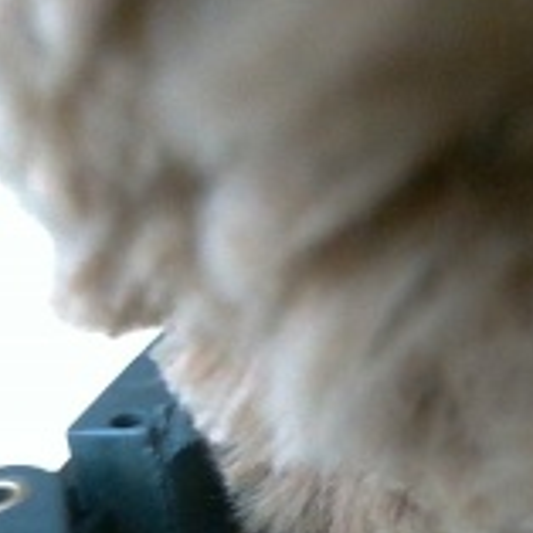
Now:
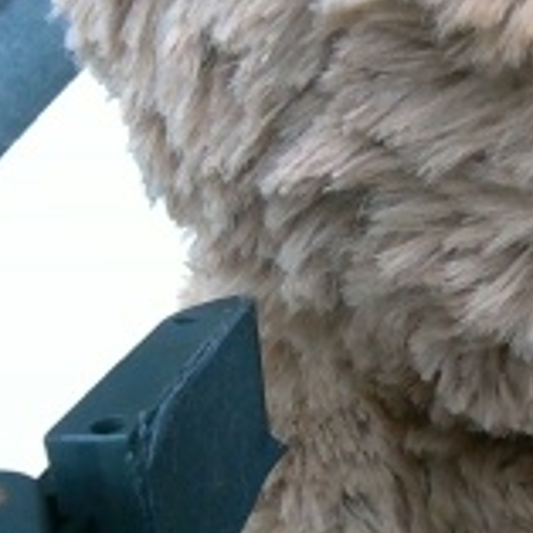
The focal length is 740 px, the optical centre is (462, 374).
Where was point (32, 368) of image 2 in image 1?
[36, 401]
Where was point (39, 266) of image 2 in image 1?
[34, 296]
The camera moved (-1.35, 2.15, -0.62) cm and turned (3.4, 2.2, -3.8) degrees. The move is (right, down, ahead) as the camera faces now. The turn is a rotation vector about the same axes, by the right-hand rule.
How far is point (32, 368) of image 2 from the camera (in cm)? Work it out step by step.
In image 1: (36, 401)
Lens distortion: small
Without the rotation = (36, 401) rotated by (-3.4, -2.2, 3.8) degrees = (-6, 416)
Parallax in y = 416 - 368 = 48 px
Pixels from centre = 416 - 374 = 42 px
Depth = (focal length * move down - pixels from centre * move ahead) / parallax = (740 * 2.15 - 42 * (-0.62)) / 48 = (1591 - (-26.04)) / 48 = 1617.04 / 48 = 33.7 cm
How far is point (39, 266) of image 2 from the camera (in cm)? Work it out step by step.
In image 1: (34, 296)
Lens distortion: small
Without the rotation = (34, 296) rotated by (-3.4, -2.2, 3.8) degrees = (3, 309)
Parallax in y = 309 - 266 = 43 px
Pixels from centre = 309 - 374 = -65 px
Depth = (focal length * move down - pixels from centre * move ahead) / parallax = (740 * 2.15 - (-65) * (-0.62)) / 43 = (1591 - 40.3) / 43 = 1550.7 / 43 = 36.1 cm
